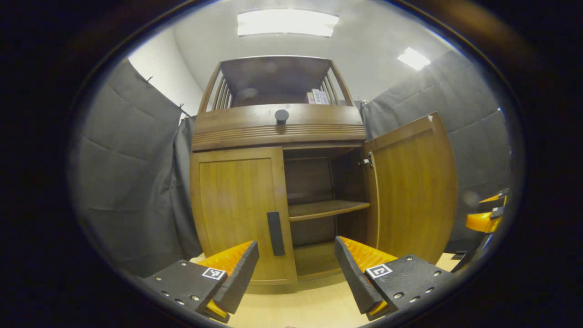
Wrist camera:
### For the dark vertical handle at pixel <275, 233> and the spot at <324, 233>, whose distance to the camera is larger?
spot at <324, 233>

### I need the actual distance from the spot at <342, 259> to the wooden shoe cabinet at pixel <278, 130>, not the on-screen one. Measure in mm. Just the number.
432

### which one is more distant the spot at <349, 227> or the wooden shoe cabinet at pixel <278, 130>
spot at <349, 227>

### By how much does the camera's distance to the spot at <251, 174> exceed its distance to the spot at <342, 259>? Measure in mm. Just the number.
311

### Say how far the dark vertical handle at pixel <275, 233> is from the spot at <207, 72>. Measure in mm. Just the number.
3252

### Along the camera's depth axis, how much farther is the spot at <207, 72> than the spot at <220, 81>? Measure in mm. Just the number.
1290

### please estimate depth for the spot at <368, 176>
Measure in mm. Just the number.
464

